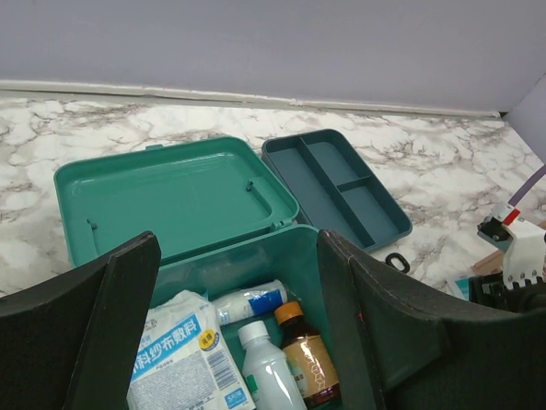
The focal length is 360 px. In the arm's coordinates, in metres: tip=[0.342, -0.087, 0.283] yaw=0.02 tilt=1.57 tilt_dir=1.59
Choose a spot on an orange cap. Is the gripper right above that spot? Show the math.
Orange cap: pixel (286, 310)
Spot straight below the gripper: (190, 366)
Offset right in the picture ~ 0.098 m
Offset up in the picture ~ 0.068 m
Picture right, in the arm's axes = (cos(yaw), sin(yaw)) = (cos(0.02), sin(0.02)) = (1.000, 0.020)
Picture up, in the arm's axes = (-sin(yaw), cos(yaw)) = (-0.020, 1.000)
Move = offset right * picture right + offset up * picture up = 0.098 * (1.000, 0.020) + 0.068 * (-0.020, 1.000) = (0.097, 0.070) m
Target = tip + move = (0.342, -0.087) + (0.097, 0.070) = (0.439, -0.017) m
Length of the move = sqrt(0.097**2 + 0.070**2) = 0.120 m
Lined up (within 0.02 m)? 0.120 >= 0.02, so no
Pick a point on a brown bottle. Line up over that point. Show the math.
Brown bottle: pixel (311, 366)
Spot straight below the gripper: (190, 366)
Offset right in the picture ~ 0.117 m
Offset up in the picture ~ 0.012 m
Picture right, in the arm's axes = (cos(yaw), sin(yaw)) = (cos(0.02), sin(0.02)) = (1.000, 0.020)
Picture up, in the arm's axes = (-sin(yaw), cos(yaw)) = (-0.020, 1.000)
Move = offset right * picture right + offset up * picture up = 0.117 * (1.000, 0.020) + 0.012 * (-0.020, 1.000) = (0.117, 0.014) m
Target = tip + move = (0.342, -0.087) + (0.117, 0.014) = (0.459, -0.073) m
Length of the move = sqrt(0.117**2 + 0.014**2) = 0.118 m
Already lined up (within 0.02 m)? 0.118 >= 0.02, so no
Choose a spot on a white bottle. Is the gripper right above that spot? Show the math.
White bottle: pixel (273, 387)
Spot straight below the gripper: (190, 366)
Offset right in the picture ~ 0.078 m
Offset up in the picture ~ -0.008 m
Picture right, in the arm's axes = (cos(yaw), sin(yaw)) = (cos(0.02), sin(0.02)) = (1.000, 0.020)
Picture up, in the arm's axes = (-sin(yaw), cos(yaw)) = (-0.020, 1.000)
Move = offset right * picture right + offset up * picture up = 0.078 * (1.000, 0.020) + (-0.008) * (-0.020, 1.000) = (0.078, -0.006) m
Target = tip + move = (0.342, -0.087) + (0.078, -0.006) = (0.420, -0.093) m
Length of the move = sqrt(0.078**2 + (-0.006)**2) = 0.078 m
Lined up (within 0.02 m)? 0.078 >= 0.02, so no
